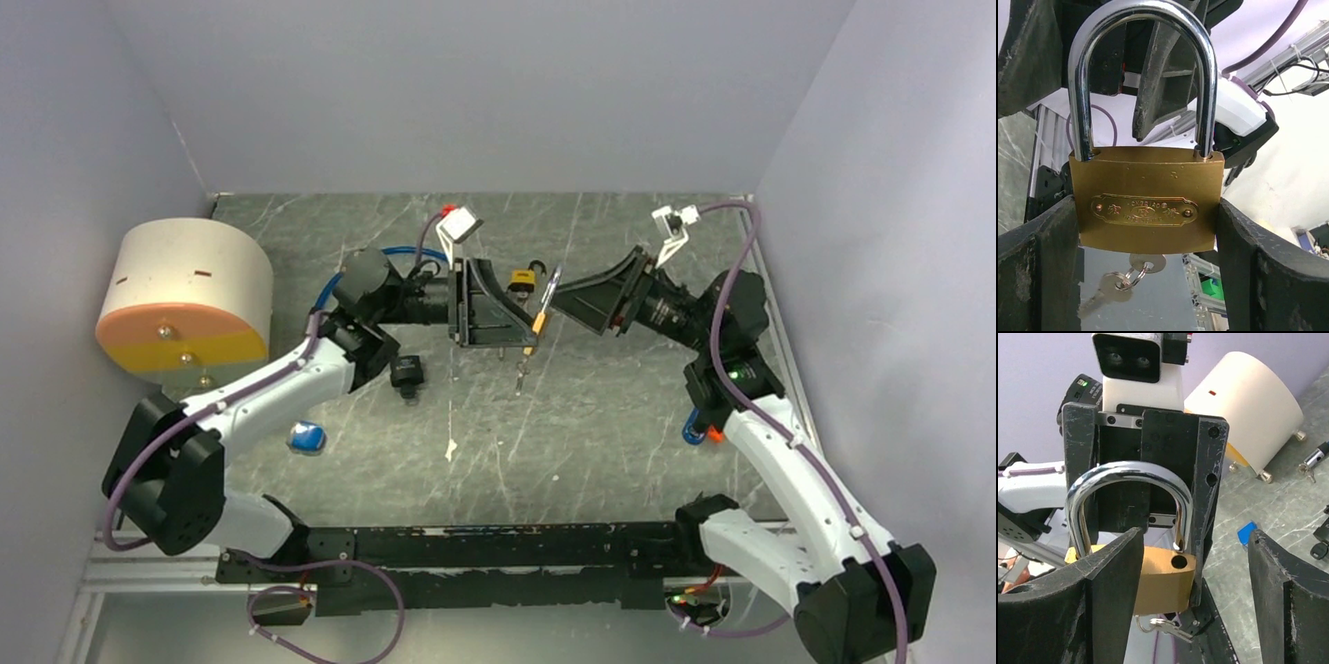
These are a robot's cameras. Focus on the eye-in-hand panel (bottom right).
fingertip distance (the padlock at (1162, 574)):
2.7 centimetres
